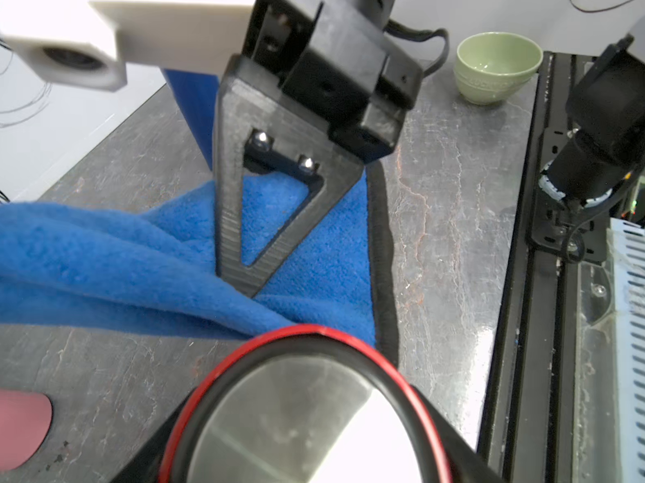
Of the point at x=392, y=133 and the steel lid at x=295, y=420, the shallower in depth is the steel lid at x=295, y=420.
The actual distance between the green bowl at x=497, y=65 and the steel lid at x=295, y=420 is close to 59.5 cm.
Out of the green bowl at x=497, y=65 and the point at x=182, y=199, the one further from the camera is the green bowl at x=497, y=65.
The depth at the point at x=127, y=177 is 45.3 cm.
The point at x=482, y=162 appears at a camera distance of 41.4 cm.
In camera coordinates, the point at x=171, y=293 has a depth of 8.0 cm.
The point at x=390, y=46 lies at roughly 9.7 cm from the camera.
